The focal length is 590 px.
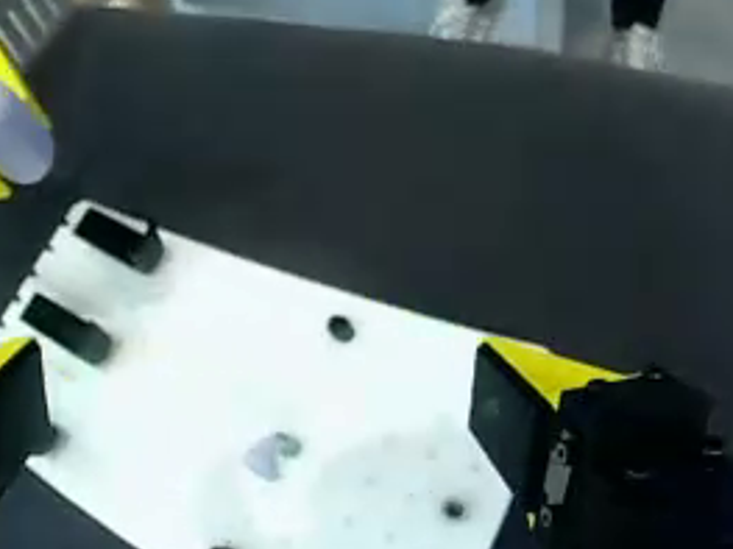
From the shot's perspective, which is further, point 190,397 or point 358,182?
point 358,182

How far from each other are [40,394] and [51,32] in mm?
483

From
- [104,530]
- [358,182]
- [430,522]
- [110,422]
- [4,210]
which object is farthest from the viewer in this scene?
[4,210]

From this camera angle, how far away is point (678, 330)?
0.827ft

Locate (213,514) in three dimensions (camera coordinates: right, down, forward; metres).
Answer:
(-0.066, 0.114, 0.252)

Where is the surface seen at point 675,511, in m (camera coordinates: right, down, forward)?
(0.038, 0.031, 0.062)

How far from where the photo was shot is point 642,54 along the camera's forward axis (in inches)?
43.13

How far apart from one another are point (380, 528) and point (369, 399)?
59 mm

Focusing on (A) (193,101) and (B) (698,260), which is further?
(A) (193,101)

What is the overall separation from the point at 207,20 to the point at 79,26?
140 millimetres

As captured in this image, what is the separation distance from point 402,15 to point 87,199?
116.9cm

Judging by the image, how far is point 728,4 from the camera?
3.842ft

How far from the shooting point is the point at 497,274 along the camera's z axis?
285 millimetres

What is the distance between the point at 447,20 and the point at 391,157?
2.426ft

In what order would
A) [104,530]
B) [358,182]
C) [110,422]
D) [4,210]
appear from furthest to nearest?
[4,210]
[358,182]
[110,422]
[104,530]

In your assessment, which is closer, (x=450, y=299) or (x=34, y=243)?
(x=450, y=299)

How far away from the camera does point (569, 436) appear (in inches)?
3.21

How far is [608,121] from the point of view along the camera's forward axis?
0.307 meters

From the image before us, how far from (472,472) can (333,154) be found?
0.631ft

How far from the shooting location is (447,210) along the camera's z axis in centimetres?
30.5

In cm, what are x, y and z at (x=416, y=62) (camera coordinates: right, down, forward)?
(3.4, -13.2, 35.4)

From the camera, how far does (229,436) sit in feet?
0.879

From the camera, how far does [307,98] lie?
0.358 meters
